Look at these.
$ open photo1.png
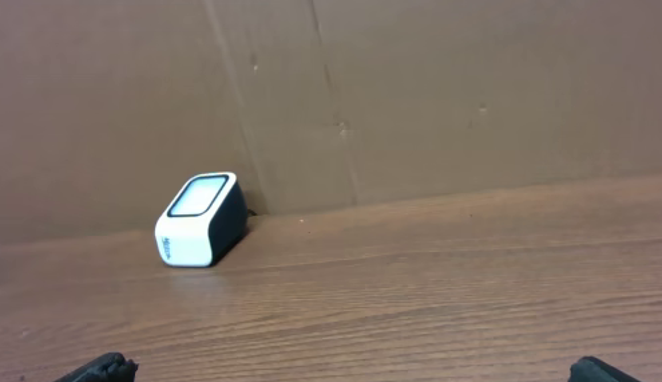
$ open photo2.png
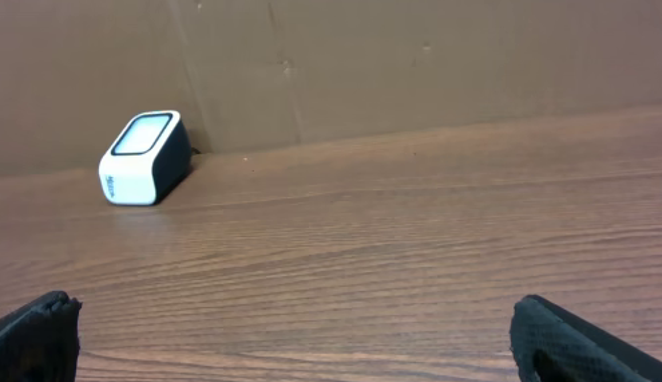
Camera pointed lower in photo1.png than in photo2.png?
No

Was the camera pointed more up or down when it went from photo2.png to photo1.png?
Up

